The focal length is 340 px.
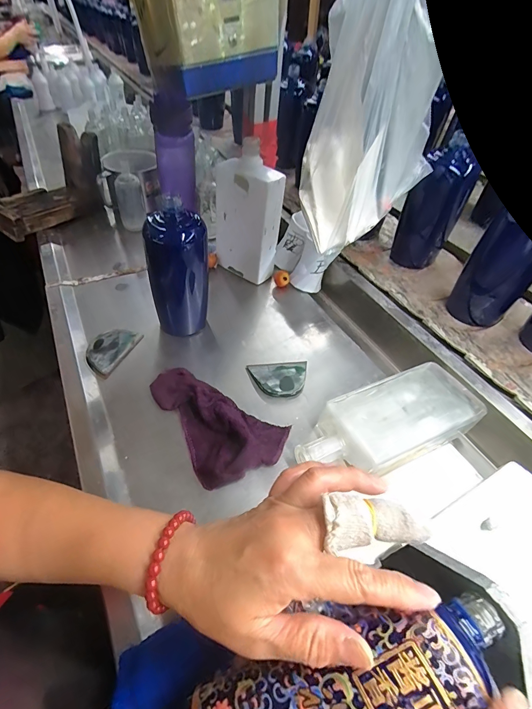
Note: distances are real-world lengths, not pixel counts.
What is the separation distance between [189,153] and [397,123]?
1.311 feet

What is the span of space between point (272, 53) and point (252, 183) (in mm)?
147

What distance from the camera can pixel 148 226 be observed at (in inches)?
16.91

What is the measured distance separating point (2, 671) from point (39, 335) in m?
1.497

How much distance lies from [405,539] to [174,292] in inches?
16.51

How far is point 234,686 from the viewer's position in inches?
7.02

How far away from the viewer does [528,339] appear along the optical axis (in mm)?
546

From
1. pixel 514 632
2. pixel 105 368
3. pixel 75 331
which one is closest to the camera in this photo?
pixel 514 632

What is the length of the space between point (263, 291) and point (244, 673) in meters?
0.541

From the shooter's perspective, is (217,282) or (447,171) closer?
(447,171)

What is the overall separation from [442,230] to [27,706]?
2.413 ft

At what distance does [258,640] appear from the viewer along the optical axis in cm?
16.7

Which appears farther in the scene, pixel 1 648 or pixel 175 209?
pixel 175 209

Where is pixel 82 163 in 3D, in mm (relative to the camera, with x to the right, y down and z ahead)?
(-424, -428, 768)

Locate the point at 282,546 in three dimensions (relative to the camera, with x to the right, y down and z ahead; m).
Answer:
(0.007, 0.106, 0.183)

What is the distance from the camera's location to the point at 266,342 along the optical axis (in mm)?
539

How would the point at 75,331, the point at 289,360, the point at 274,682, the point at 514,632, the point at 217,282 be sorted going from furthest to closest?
the point at 217,282
the point at 75,331
the point at 289,360
the point at 514,632
the point at 274,682

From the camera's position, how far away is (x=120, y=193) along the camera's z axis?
661mm

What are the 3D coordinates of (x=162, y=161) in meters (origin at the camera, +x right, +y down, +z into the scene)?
(-0.201, -0.356, 0.652)

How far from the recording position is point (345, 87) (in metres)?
0.360

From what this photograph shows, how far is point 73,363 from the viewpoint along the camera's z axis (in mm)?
495

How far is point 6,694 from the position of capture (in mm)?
157

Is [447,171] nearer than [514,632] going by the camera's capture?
No
